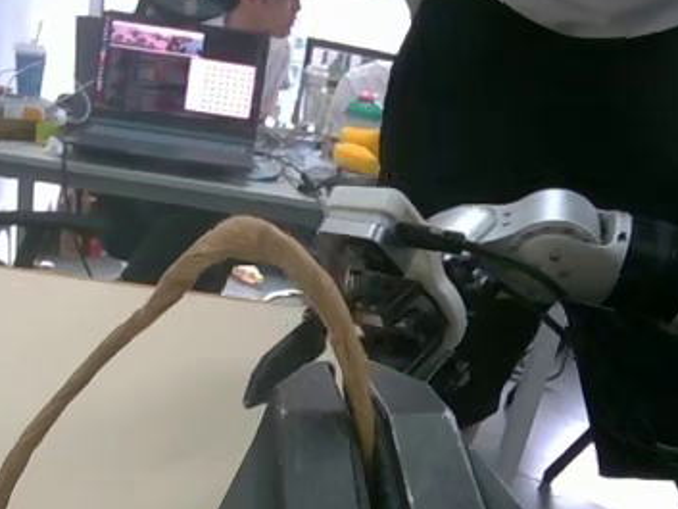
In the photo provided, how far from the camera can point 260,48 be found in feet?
4.08

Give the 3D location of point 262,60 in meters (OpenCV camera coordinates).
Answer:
(-0.124, -0.312, 1.245)

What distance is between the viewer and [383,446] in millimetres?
74

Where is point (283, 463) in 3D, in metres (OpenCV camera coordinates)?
(-0.005, 0.019, 0.069)

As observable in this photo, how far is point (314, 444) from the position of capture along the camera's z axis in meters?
0.07

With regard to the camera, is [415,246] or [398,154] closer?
[415,246]

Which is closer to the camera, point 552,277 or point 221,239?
point 221,239

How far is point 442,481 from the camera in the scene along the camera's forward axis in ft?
0.23

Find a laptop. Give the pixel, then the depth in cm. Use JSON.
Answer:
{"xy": [168, 95], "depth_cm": 125.1}

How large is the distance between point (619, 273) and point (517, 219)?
0.185ft

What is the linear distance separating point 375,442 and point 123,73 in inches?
49.57

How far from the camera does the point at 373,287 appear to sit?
1.179 ft

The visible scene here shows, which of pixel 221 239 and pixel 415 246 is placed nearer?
pixel 221 239

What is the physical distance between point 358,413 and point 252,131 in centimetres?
121.9

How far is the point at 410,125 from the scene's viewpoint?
2.656 ft

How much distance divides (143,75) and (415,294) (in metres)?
1.00

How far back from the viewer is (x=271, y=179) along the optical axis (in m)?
1.26

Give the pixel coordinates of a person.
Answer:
[642,116]

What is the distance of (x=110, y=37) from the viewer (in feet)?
4.02
